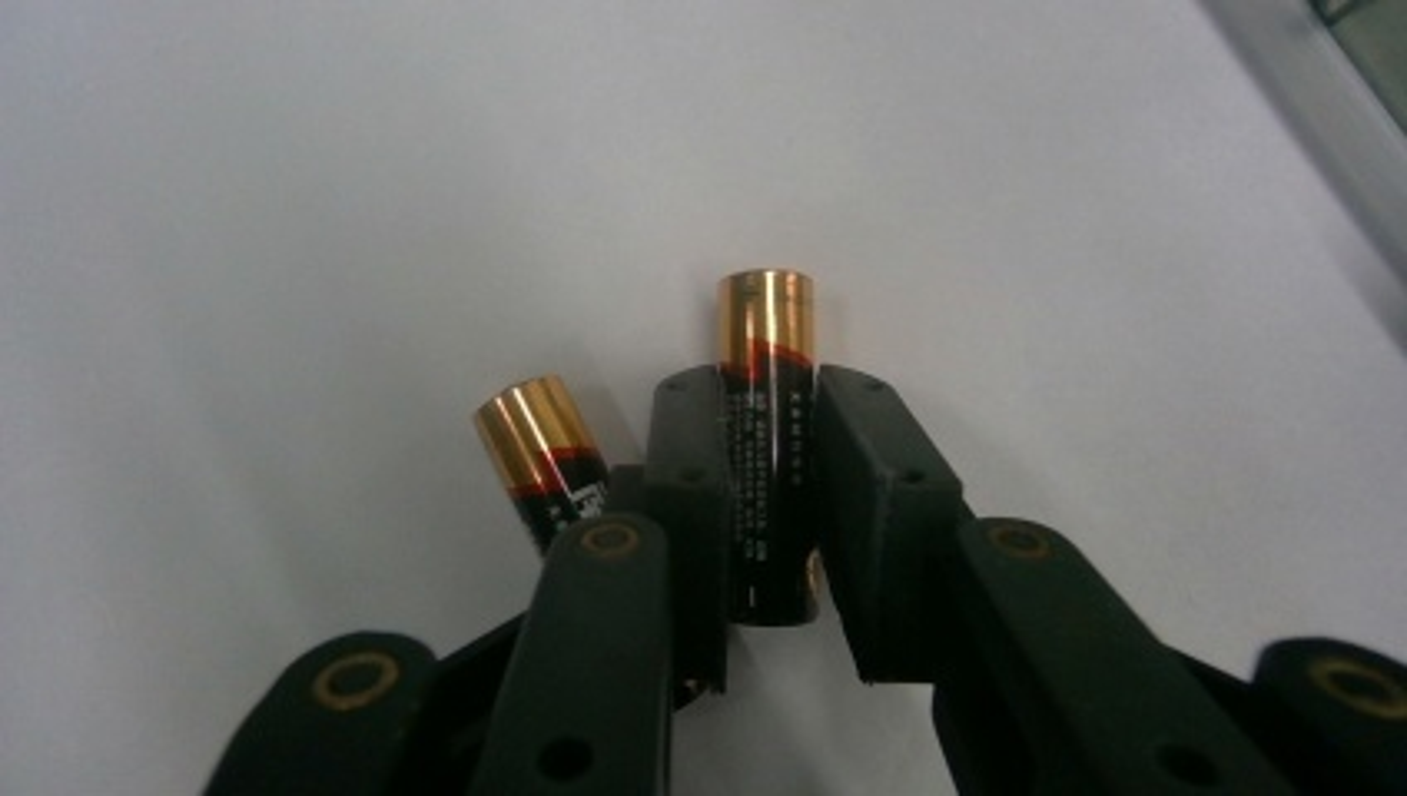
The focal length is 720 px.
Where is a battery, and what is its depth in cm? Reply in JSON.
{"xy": [529, 422], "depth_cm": 10.1}
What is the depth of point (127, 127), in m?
0.12
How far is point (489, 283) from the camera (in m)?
0.12
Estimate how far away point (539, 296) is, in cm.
11.7
